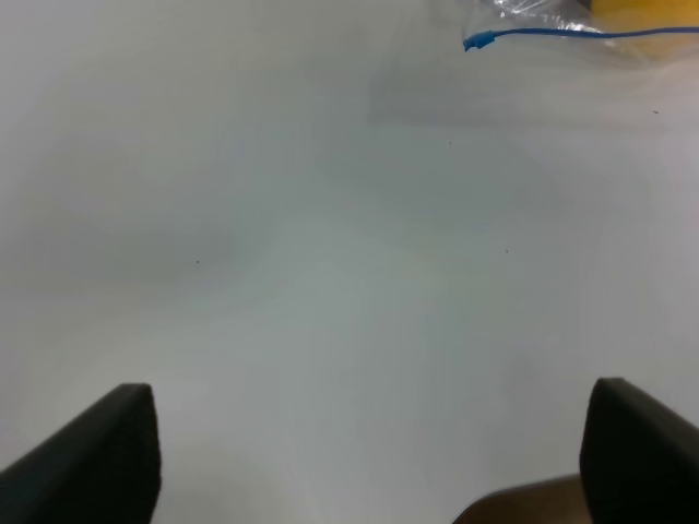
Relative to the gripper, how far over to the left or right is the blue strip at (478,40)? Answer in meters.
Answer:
Estimate: 0.086 meters to the right.
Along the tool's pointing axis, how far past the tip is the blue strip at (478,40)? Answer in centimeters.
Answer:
About 39.3 centimeters along the axis.
